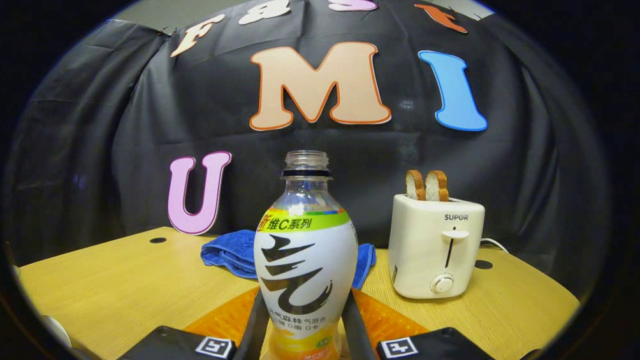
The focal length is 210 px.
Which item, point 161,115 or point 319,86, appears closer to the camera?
point 319,86

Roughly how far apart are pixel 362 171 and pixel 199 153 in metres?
0.549

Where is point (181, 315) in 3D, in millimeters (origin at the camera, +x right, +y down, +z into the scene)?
(-189, 201, 168)

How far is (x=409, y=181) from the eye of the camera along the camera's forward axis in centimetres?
37.5

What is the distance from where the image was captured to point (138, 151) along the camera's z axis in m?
0.610

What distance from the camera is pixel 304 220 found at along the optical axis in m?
0.104

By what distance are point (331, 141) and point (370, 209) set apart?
226 mm

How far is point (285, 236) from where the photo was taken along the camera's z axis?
0.098m

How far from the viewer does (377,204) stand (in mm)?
521

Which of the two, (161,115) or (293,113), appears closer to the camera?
(293,113)

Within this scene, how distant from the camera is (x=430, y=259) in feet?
0.798

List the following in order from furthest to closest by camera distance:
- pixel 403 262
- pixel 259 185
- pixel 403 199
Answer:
pixel 259 185, pixel 403 199, pixel 403 262

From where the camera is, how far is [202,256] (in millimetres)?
366

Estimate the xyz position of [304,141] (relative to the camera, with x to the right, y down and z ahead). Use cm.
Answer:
(-4.0, -11.7, 53.5)

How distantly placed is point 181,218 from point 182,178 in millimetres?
167

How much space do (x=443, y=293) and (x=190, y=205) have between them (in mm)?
777

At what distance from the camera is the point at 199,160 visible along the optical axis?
63.0 centimetres

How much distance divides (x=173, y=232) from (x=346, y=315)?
721mm

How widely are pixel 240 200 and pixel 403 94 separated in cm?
59.7

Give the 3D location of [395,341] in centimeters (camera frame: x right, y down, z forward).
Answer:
(3.5, 7.7, 5.7)

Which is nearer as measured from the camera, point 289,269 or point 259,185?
point 289,269

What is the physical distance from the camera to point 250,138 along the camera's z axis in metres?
0.568

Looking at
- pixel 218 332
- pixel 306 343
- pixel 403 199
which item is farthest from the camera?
pixel 403 199
